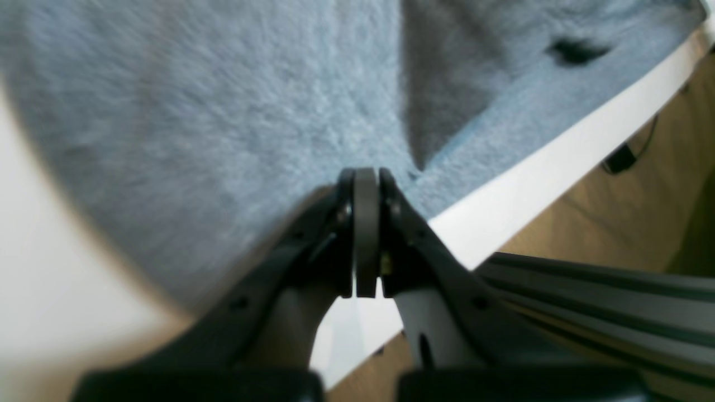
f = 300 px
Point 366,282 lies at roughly 10.1 centimetres from the camera.
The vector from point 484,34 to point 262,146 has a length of 13.0 centimetres.
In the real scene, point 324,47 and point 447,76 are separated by 6.5 centimetres, point to point.
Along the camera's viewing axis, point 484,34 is 16.1 centimetres out.
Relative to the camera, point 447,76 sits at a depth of 15.9 centimetres.
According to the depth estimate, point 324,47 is 14.7 centimetres from the camera.
